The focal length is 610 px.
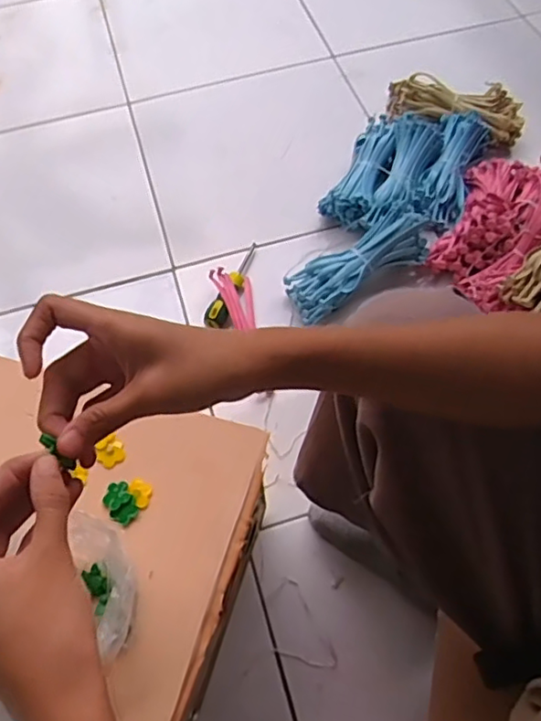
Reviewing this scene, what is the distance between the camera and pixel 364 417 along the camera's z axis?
401mm

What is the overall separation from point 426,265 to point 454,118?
26.5 centimetres

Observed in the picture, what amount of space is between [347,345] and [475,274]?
1.712 feet

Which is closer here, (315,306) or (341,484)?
(341,484)

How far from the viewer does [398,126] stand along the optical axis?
3.020 ft

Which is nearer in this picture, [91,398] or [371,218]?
[91,398]

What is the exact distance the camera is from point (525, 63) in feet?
3.772

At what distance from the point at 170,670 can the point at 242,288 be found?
52.2 centimetres

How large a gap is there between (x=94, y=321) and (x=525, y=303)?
21.42 inches

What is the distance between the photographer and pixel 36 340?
1.012 feet

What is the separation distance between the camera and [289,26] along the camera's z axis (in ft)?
3.895

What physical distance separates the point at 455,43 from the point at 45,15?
79.6cm

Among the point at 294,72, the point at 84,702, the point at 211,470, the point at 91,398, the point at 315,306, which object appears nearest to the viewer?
the point at 84,702

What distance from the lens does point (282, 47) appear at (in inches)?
48.24

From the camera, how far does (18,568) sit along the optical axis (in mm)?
268

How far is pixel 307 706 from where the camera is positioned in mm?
635

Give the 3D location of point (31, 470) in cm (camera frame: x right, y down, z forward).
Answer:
(-11.7, 5.3, 29.8)

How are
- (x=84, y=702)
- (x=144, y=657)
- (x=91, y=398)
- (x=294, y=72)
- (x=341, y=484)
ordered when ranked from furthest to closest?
1. (x=294, y=72)
2. (x=341, y=484)
3. (x=144, y=657)
4. (x=91, y=398)
5. (x=84, y=702)

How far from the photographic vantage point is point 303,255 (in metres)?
0.883

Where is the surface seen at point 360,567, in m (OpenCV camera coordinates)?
(0.099, 0.227, 0.688)

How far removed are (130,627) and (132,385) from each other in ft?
0.711

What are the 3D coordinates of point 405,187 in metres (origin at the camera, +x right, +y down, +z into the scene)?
(0.193, -0.248, 0.861)

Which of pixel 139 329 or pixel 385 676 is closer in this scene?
pixel 139 329
